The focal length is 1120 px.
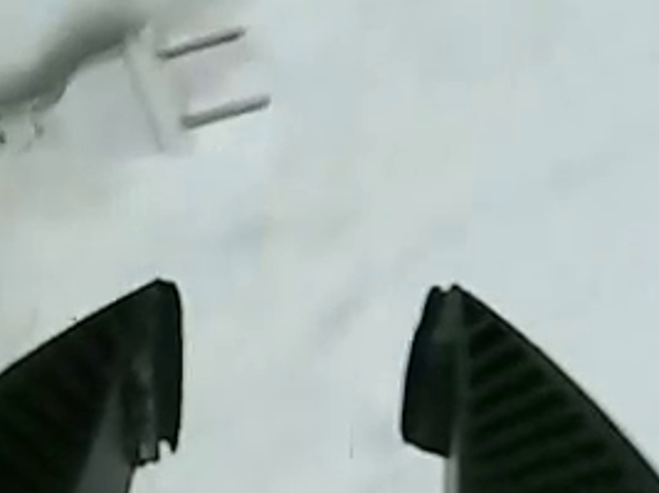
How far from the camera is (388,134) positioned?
206 mm

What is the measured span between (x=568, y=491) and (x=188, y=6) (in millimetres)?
119

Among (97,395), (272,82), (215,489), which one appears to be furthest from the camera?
(215,489)

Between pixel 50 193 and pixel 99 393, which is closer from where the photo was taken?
pixel 99 393

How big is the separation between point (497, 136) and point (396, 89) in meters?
0.021

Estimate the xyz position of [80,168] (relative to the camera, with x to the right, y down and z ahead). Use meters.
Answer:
(-0.045, -0.014, 0.201)

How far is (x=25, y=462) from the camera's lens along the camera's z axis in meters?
0.100

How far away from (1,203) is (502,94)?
9.4 cm

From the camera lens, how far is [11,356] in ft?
0.710

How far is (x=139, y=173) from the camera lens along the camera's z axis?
0.204 m

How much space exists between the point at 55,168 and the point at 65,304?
0.028m

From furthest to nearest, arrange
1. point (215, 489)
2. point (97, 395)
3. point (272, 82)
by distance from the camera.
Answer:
point (215, 489) → point (272, 82) → point (97, 395)

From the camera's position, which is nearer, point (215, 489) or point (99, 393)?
point (99, 393)

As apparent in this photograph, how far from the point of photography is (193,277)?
0.214m

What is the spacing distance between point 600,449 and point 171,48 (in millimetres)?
111

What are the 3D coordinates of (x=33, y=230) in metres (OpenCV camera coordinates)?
(-0.055, -0.003, 0.205)

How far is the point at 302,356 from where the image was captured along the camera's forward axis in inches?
8.81

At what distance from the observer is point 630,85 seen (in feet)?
0.682

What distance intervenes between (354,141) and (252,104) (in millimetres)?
20

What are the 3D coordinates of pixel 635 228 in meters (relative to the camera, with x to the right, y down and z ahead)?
(0.058, -0.004, 0.220)

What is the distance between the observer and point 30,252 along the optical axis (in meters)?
0.207

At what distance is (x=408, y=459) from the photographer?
237 millimetres

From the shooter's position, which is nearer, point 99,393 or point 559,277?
point 99,393
